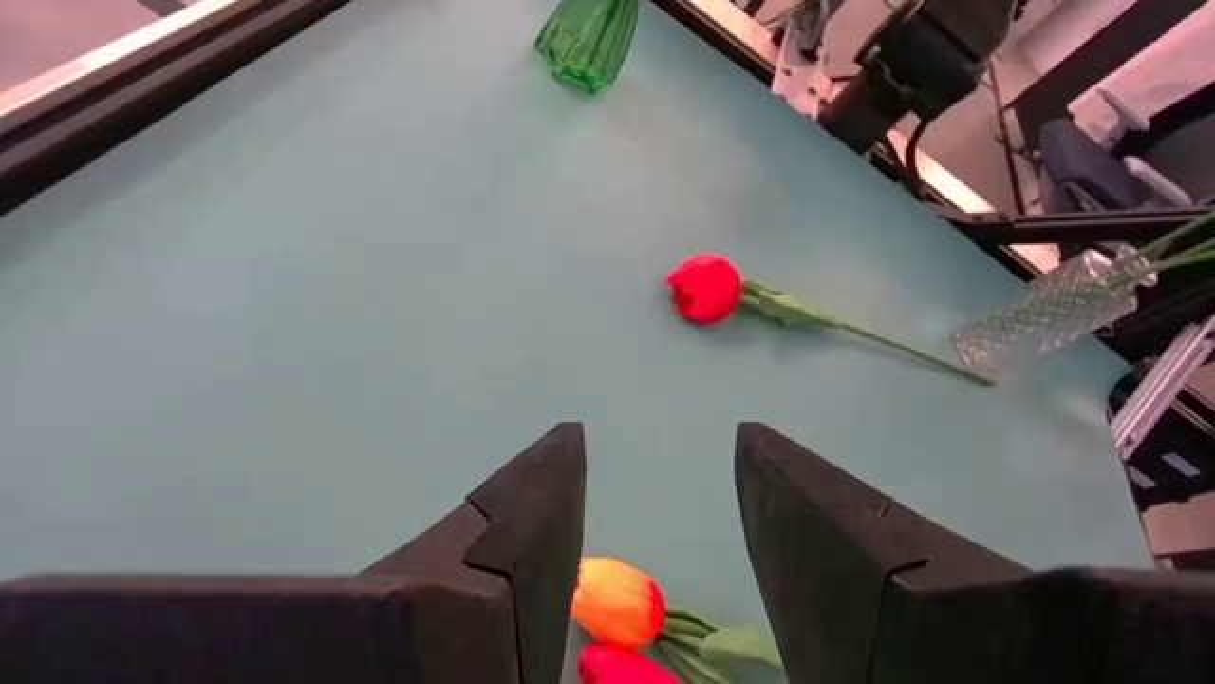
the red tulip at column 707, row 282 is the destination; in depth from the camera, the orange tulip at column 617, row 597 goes farther
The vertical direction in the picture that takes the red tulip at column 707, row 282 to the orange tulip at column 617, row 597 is down.
